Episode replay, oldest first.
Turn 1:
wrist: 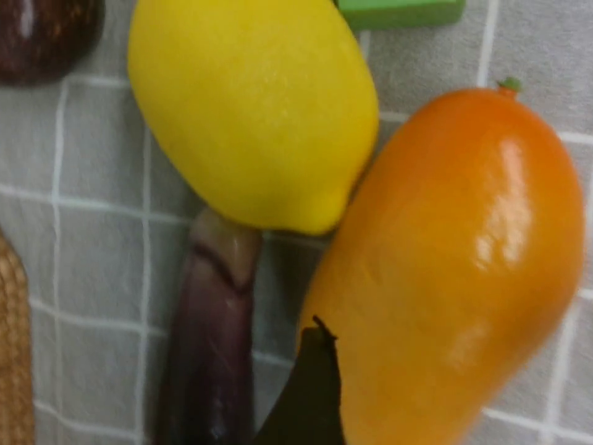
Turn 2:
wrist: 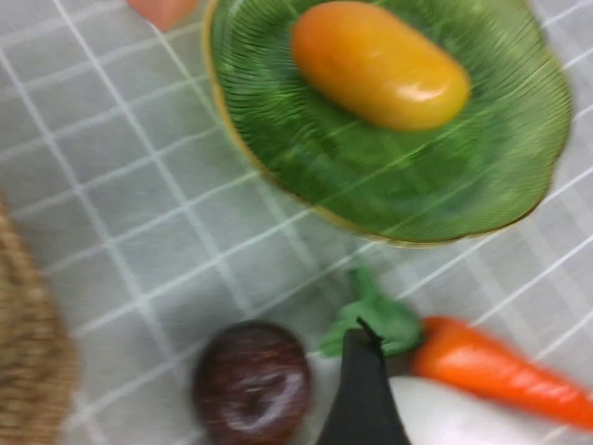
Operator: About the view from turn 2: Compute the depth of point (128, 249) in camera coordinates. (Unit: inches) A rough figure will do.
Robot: 13in.
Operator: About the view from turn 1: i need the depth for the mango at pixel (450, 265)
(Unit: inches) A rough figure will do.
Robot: 6in.
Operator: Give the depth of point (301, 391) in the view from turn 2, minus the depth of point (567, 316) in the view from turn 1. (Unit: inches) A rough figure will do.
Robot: 3in.
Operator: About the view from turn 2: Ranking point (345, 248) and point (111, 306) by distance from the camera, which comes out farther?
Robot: Point (345, 248).
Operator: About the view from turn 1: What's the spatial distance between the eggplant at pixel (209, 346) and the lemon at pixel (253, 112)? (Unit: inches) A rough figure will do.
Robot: 3in.
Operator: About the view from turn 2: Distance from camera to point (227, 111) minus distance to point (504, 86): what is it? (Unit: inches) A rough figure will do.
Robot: -3in.
